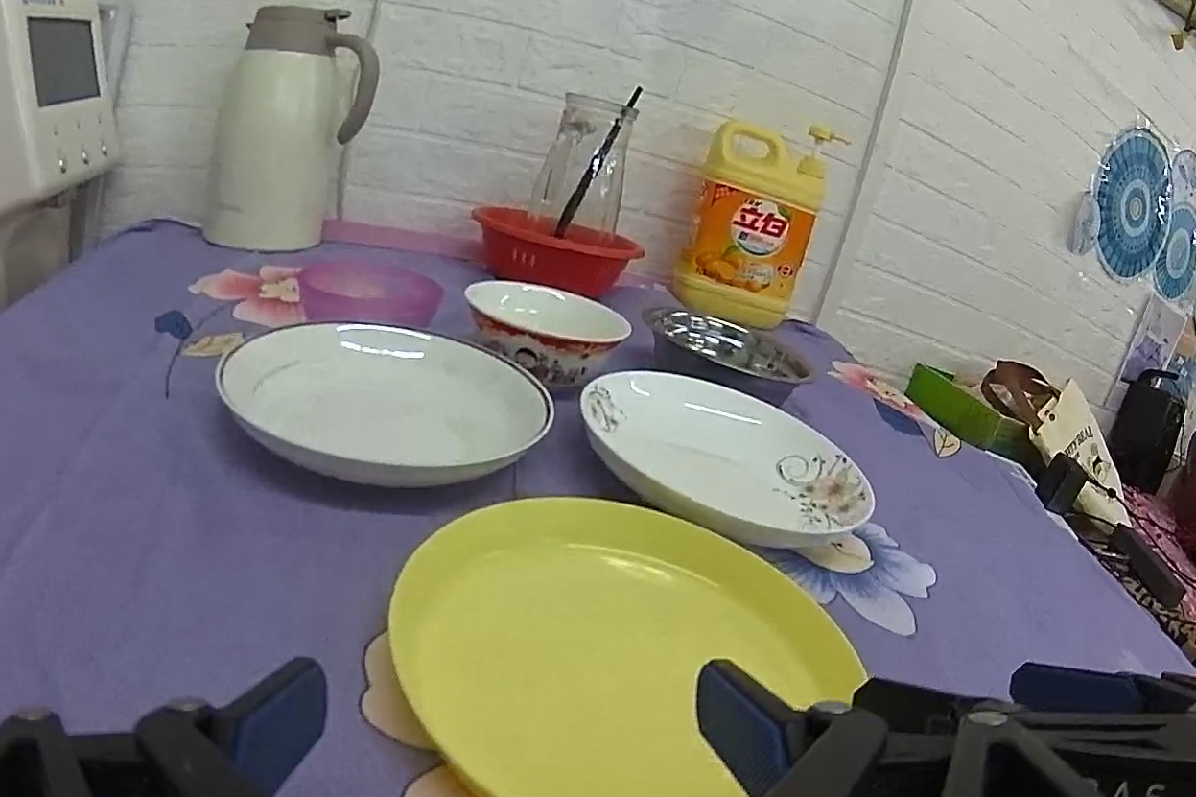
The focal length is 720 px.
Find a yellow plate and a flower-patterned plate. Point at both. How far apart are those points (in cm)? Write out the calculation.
Yellow plate: at (552, 631), depth ≈ 26.4 cm
Flower-patterned plate: at (728, 462), depth ≈ 42.9 cm
Difference across the image ≈ 13.3 cm
Depth difference = 42.9 - 26.4 = 16.5 cm
Distance = √(difference across the image² + depth difference²) = √(13.3² + 16.5²) = 21.2 cm
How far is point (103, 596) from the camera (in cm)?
22.2
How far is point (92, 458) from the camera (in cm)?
28.7
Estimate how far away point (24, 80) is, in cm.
42.6
